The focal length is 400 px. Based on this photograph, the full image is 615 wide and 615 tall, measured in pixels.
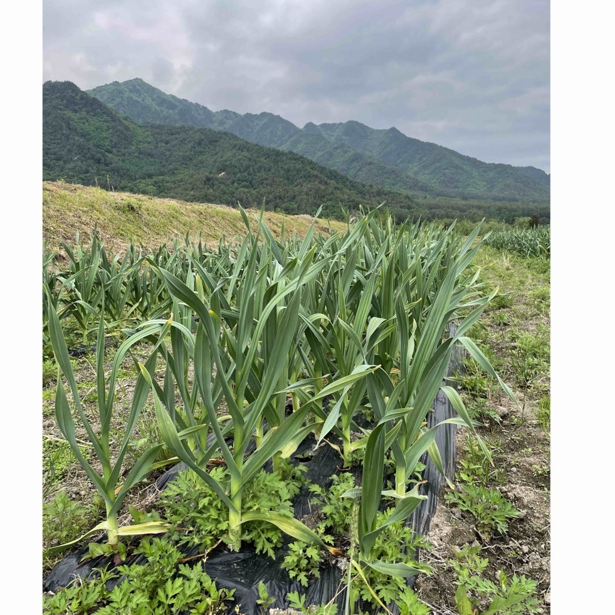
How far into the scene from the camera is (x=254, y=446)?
4.17 ft

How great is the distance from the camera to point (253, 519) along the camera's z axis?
852 mm

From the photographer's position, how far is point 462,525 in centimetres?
103

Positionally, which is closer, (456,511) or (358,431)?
(456,511)

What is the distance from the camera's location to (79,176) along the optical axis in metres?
23.0

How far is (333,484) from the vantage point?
1086 mm

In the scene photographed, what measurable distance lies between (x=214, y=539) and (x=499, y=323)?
120 inches

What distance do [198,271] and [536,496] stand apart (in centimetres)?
116

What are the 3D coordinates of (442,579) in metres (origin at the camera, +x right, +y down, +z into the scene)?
(0.28, 0.57, 0.86)

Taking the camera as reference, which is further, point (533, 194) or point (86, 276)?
point (533, 194)

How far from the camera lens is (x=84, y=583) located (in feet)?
2.52

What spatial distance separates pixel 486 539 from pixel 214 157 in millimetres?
37331

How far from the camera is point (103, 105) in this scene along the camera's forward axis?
1486 inches

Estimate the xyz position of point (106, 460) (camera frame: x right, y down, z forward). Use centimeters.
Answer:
(-42, 32, 84)

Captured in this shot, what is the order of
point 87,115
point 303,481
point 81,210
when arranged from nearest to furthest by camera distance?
point 303,481 < point 81,210 < point 87,115

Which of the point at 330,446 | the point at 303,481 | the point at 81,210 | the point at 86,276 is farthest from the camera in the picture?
the point at 81,210

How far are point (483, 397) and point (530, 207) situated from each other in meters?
31.0

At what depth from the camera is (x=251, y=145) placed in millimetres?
35981

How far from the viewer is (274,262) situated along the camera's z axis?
1377mm

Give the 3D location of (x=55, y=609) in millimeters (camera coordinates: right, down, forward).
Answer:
(-439, 525, 693)

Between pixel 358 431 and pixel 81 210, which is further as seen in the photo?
pixel 81 210

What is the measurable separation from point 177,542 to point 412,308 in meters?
0.96

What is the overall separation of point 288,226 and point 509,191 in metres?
42.8
